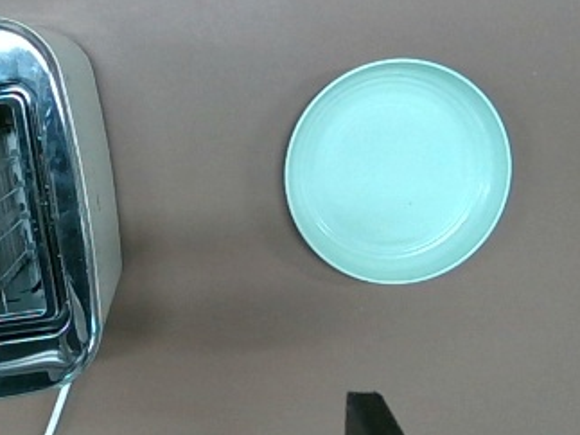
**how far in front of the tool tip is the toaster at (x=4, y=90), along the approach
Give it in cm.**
27 centimetres

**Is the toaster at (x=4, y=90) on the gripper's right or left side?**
Left

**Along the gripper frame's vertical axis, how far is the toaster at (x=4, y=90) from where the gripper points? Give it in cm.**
7 centimetres up

